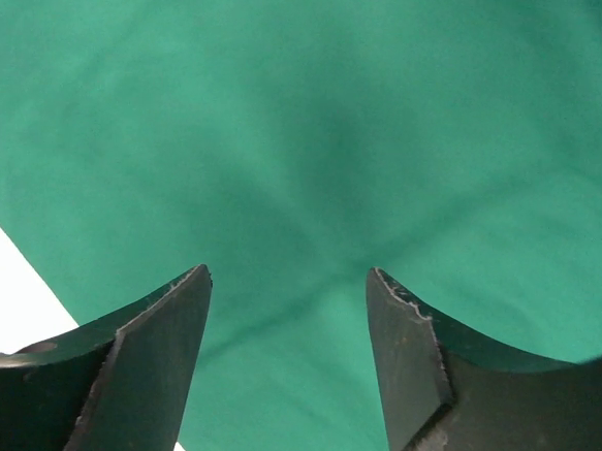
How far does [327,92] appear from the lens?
20.4 cm

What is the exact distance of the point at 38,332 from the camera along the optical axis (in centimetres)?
28.4

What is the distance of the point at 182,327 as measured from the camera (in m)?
0.117

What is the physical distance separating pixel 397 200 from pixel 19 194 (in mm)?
233

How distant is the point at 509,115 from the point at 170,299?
0.173 metres

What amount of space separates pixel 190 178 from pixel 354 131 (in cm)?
9.6

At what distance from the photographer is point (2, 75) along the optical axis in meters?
0.236

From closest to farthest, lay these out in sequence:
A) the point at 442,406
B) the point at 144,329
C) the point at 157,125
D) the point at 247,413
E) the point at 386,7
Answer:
the point at 442,406, the point at 144,329, the point at 386,7, the point at 157,125, the point at 247,413

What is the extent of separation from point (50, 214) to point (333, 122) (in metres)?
0.187

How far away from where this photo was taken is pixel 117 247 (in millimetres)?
252

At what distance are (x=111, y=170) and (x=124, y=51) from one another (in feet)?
0.221

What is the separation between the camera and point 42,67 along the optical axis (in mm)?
230

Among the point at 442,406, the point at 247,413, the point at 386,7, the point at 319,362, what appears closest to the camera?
the point at 442,406

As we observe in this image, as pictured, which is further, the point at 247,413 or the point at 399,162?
the point at 247,413

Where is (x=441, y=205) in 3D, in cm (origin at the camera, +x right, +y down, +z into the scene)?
(7.3, -1.0, 20.8)

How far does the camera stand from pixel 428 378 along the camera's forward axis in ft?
0.250

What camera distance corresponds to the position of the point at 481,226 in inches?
8.17

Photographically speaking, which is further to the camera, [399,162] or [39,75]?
[39,75]

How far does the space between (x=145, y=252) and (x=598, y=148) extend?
250 mm

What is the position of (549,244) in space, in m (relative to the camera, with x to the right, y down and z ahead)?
(0.127, 0.009, 0.203)

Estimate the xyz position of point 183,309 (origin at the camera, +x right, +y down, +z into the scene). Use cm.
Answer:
(-3.4, 2.5, 11.8)

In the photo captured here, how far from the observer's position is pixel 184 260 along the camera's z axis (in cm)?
24.6
